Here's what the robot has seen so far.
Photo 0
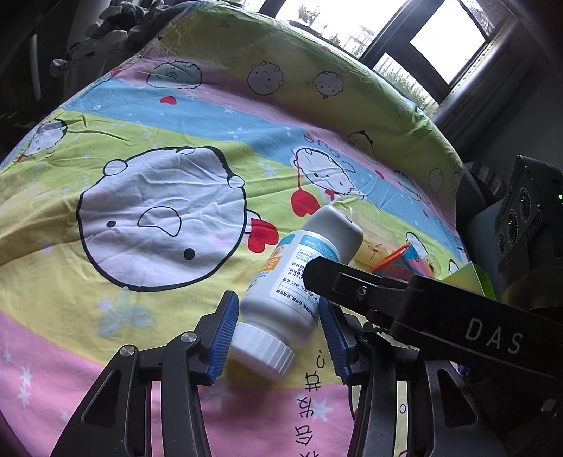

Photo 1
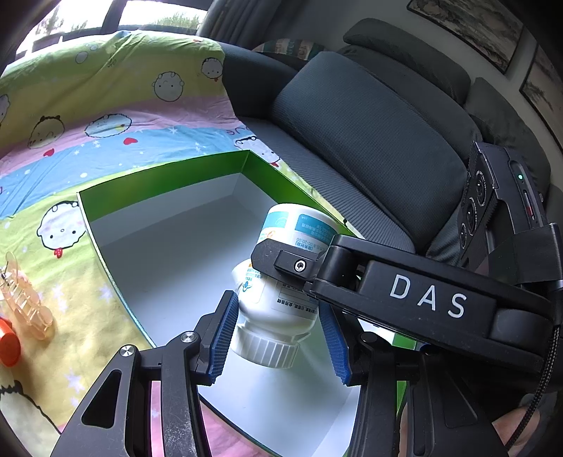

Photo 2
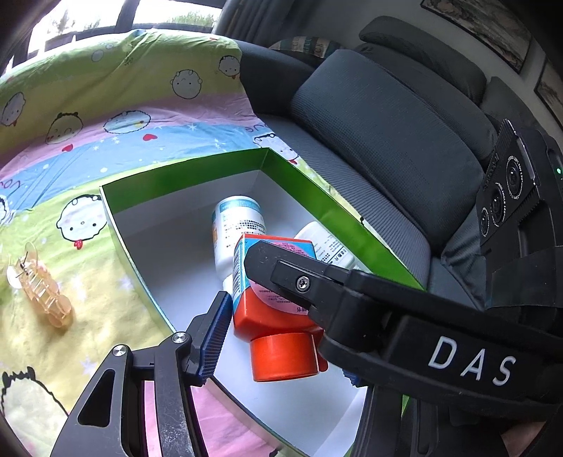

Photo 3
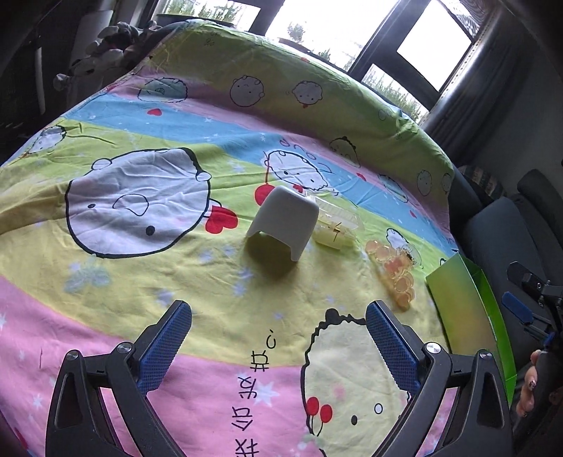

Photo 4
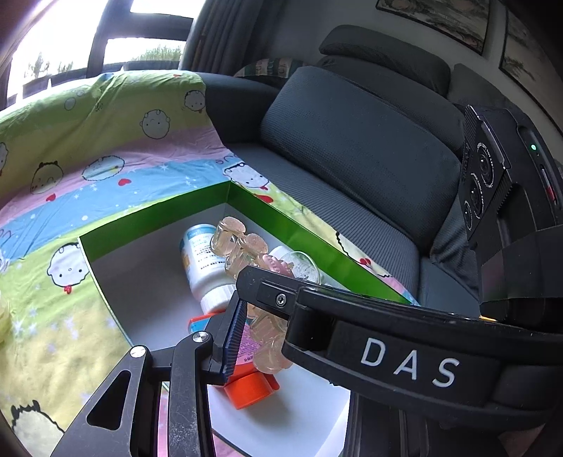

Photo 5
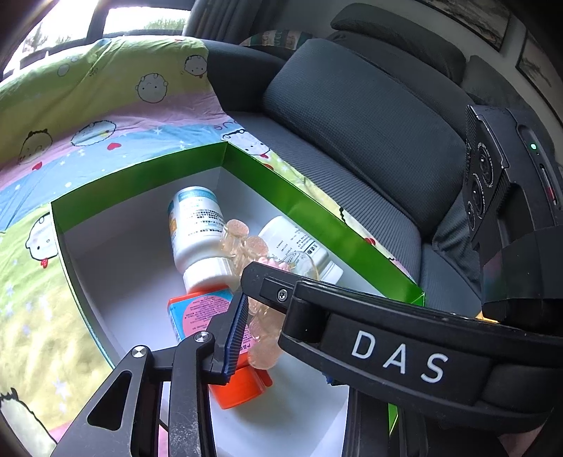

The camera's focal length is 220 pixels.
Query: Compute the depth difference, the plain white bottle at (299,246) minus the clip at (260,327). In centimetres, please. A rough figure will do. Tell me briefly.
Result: 7 cm farther.
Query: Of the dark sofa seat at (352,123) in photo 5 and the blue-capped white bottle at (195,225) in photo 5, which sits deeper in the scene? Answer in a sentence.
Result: The dark sofa seat is further.
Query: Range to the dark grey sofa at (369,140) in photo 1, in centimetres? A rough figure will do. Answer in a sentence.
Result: The depth is 54 cm.
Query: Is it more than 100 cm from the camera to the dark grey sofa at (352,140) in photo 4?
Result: No
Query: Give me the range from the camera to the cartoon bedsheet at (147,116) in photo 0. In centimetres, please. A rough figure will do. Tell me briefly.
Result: 20 cm or so.
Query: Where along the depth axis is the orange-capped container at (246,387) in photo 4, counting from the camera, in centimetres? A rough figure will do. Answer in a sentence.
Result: The orange-capped container at (246,387) in photo 4 sits about 13 cm away.
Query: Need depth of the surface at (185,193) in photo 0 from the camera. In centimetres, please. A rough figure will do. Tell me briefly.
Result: Somewhere near 18 cm.
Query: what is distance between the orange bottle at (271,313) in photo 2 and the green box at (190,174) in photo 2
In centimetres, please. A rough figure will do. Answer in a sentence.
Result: It comes to 16 cm.
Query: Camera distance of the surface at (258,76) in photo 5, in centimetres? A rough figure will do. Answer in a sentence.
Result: That's 55 cm.
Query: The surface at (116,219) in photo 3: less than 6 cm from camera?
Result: No
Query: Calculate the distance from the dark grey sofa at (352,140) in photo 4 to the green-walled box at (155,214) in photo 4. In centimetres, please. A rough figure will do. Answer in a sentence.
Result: They're about 56 cm apart.
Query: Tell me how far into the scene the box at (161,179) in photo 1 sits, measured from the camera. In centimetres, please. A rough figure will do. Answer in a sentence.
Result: It's roughly 18 cm from the lens.
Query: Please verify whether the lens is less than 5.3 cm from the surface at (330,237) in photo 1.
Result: No
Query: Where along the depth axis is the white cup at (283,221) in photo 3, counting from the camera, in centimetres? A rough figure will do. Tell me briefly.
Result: 18 cm from the camera.
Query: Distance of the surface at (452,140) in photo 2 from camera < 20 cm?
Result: No
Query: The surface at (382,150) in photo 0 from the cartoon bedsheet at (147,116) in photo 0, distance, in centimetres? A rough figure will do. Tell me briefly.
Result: Somewhere around 53 cm.
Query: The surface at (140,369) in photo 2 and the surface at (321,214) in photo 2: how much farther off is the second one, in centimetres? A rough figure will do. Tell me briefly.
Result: Something like 19 cm.
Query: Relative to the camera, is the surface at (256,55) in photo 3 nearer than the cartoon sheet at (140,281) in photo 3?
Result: No
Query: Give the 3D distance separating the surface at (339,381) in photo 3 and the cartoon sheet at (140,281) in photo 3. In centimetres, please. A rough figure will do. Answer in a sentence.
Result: It comes to 17 cm.
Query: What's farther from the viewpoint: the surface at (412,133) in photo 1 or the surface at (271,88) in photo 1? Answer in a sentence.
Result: The surface at (271,88) in photo 1 is the more distant one.
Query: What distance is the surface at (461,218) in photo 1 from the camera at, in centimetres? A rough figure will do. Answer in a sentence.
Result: The camera is 12 cm from the surface at (461,218) in photo 1.
